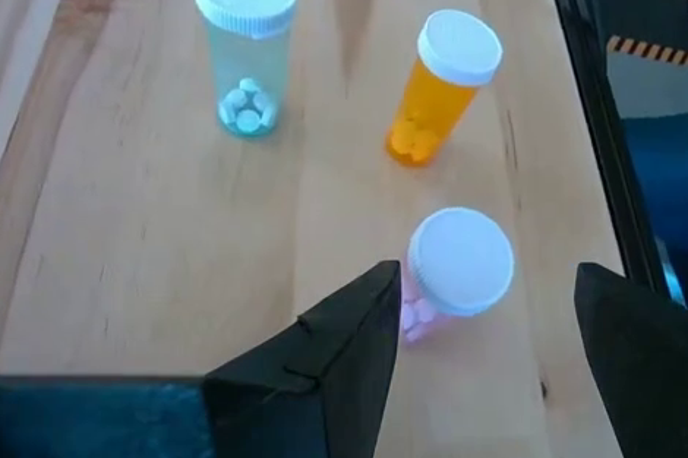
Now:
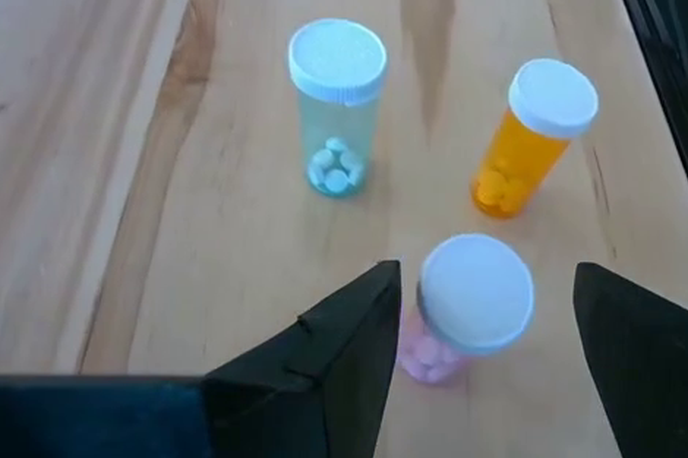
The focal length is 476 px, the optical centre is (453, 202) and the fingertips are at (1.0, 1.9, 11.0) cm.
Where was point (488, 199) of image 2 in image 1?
[401, 148]
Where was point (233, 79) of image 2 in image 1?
[139, 10]
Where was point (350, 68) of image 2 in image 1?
out of view
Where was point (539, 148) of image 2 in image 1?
[448, 96]
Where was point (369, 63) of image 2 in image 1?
out of view
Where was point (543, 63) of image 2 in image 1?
[451, 14]
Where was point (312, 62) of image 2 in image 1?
out of view
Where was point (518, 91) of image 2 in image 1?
[427, 39]
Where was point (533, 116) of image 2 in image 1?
[441, 64]
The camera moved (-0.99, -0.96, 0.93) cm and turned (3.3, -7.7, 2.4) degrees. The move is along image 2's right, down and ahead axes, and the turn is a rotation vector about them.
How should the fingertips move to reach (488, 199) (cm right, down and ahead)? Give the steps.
In image 1: (401, 148)
Lens distortion: small
Without the rotation = (401, 148) rotated by (-3.3, 7.7, -2.4) degrees = (464, 177)
Shift in x = 464 − 488 = -24 px
Pixels from centre = 464 − 453 = 11 px
Depth = (focal length × move right − pixels from centre × move ahead) ÷ shift = (476 × (-0.99) − 11 × 0.93) ÷ (-24) = (-471.24 − 10.23) ÷ (-24) = -481.47 ÷ (-24) = 20.1 cm
Right of the camera = (x − centre x) × depth ÷ focal length = (488 − 453) × 20.1 ÷ 476 = 1.5 cm
Down from the camera = (y − centre y) × depth ÷ focal length = (199 − 202) × 20.1 ÷ 476 = -0.1 cm
From the fingertips = (right, down, depth) − fingertips = (1.5, -0.1, 20.1) − (1.0, 1.9, 11.0) = (0.5, -2.0, 9.1) cm
Would the fingertips close on that exact spot? no
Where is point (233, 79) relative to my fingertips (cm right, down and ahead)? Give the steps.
In image 1: (139, 10)
Lens distortion: small, but the shift is too small to rely on once the turn is undone
Estimated depth ≈ 21.0 cm
Right of the camera = (x − centre x) × depth ÷ focal length = (233 − 453) × 21.0 ÷ 476 = -9.7 cm
Down from the camera = (y − centre y) × depth ÷ focal length = (79 − 202) × 21.0 ÷ 476 = -5.4 cm
From the fingertips = (right, down, depth) − fingertips = (-9.7, -5.4, 21.0) − (1.0, 1.9, 11.0) = (-10.7, -7.3, 10.0) cm
Would the fingertips close on that exact spot? no
